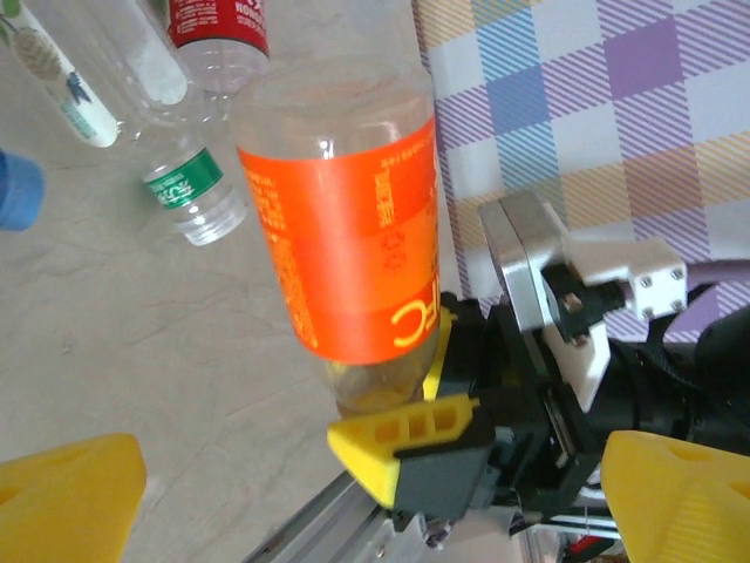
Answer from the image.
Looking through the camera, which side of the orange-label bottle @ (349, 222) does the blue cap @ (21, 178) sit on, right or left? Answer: Left
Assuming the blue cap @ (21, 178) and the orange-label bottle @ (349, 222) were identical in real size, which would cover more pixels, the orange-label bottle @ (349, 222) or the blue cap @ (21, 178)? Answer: The orange-label bottle
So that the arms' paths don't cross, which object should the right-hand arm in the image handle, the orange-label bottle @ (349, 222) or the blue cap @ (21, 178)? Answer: The orange-label bottle
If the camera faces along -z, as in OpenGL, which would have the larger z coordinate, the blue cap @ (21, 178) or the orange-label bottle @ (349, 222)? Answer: The orange-label bottle
